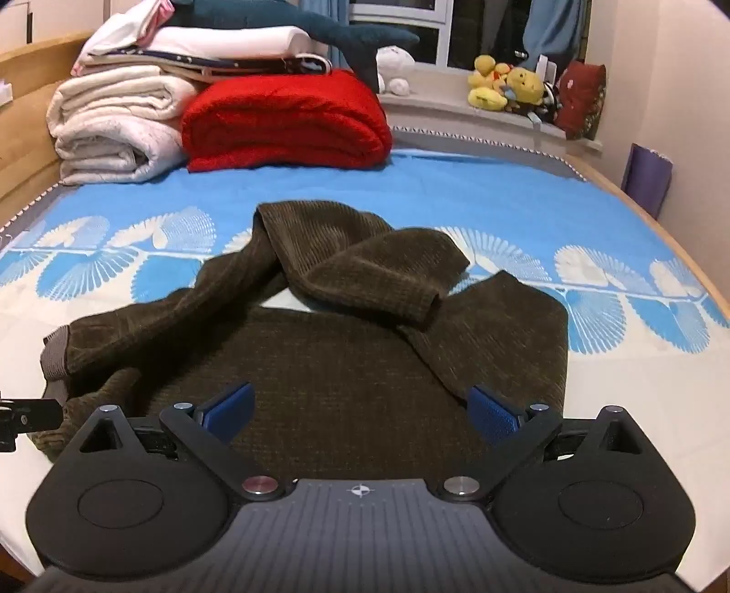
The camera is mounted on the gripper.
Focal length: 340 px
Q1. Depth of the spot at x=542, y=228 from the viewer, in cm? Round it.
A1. 69 cm.

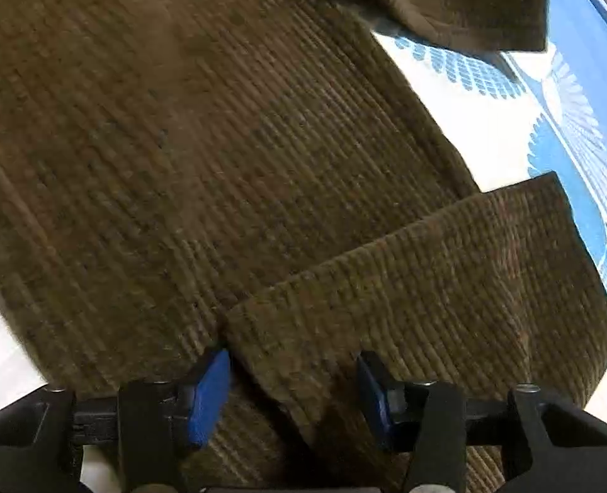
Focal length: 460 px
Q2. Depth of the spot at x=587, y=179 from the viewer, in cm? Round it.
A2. 37 cm.

